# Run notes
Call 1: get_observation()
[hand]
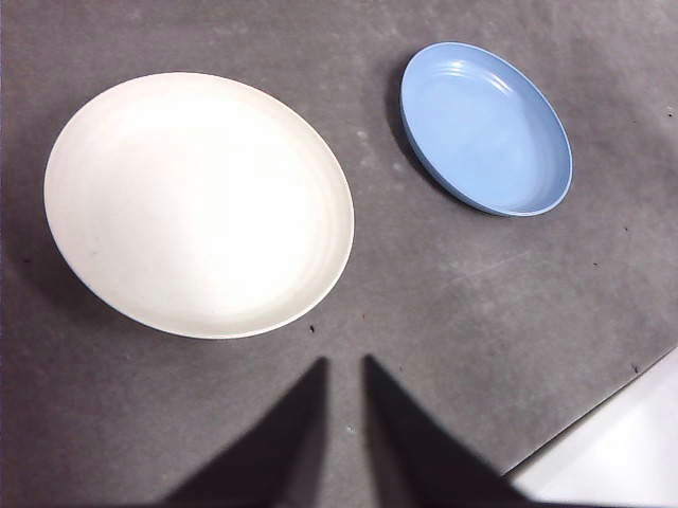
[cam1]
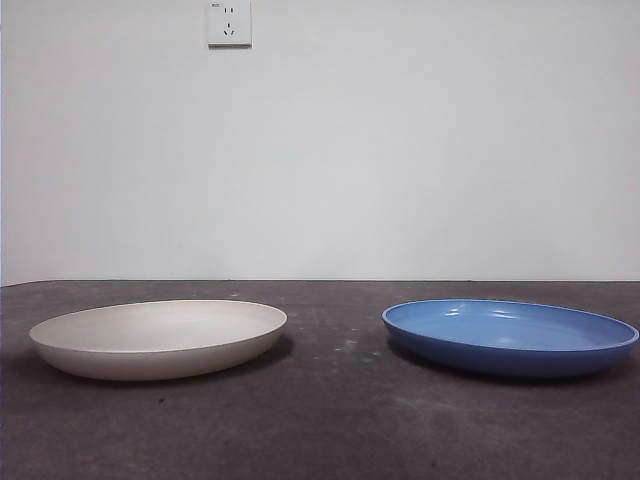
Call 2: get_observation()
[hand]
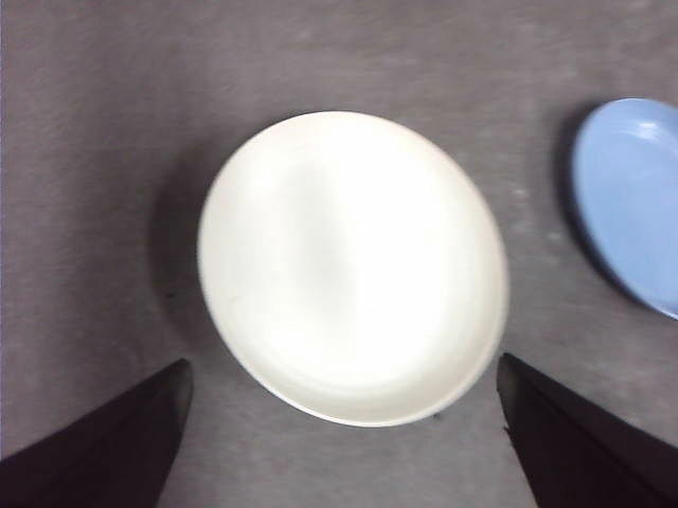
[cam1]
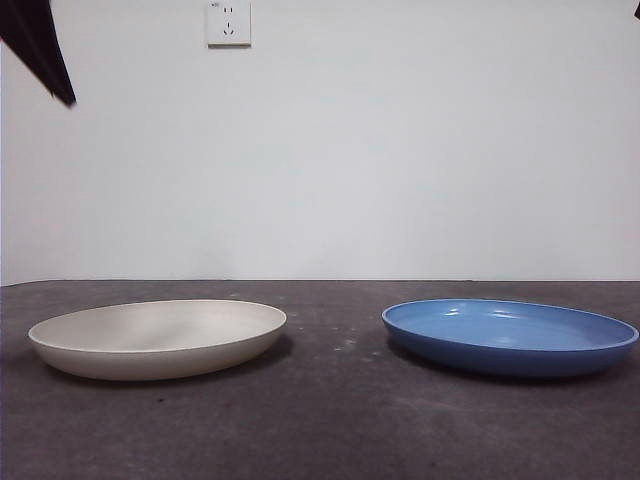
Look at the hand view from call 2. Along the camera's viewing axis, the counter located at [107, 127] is thirty centimetres out.
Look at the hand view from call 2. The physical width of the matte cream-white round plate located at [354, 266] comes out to twenty centimetres.
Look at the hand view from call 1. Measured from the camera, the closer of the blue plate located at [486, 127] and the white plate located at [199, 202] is the white plate.
